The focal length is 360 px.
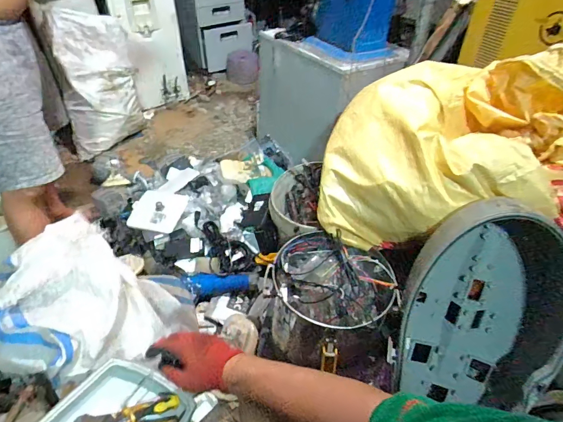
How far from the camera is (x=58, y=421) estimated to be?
0.622 m

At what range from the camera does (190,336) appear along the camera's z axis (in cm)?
56.1

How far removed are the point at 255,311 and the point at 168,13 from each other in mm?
1715

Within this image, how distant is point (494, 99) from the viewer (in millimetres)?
848

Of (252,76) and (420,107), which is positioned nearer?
(420,107)

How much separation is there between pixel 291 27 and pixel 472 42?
666 millimetres

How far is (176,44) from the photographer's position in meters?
2.081

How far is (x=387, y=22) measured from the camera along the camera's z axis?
1248mm

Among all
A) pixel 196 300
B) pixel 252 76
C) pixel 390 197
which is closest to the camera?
pixel 390 197

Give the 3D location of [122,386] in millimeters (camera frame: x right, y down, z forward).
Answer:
(-299, 330, 676)

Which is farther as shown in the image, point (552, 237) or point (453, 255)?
point (453, 255)

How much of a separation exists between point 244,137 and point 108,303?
4.792 feet

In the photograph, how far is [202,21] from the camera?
2529 mm

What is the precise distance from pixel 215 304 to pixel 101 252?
0.471 meters

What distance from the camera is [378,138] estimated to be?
85.2cm

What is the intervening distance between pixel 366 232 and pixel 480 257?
258 millimetres

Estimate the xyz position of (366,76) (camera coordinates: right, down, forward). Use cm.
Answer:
(29.4, -46.7, 126.8)

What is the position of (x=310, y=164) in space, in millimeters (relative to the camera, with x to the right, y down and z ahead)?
(89, -142, 1115)

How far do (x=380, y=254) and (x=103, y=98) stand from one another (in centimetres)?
157.7

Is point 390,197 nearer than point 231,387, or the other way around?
point 231,387

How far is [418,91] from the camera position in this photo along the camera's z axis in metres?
0.835

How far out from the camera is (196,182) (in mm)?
1443

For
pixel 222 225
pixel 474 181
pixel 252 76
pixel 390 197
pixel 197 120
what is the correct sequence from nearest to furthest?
pixel 474 181
pixel 390 197
pixel 222 225
pixel 197 120
pixel 252 76
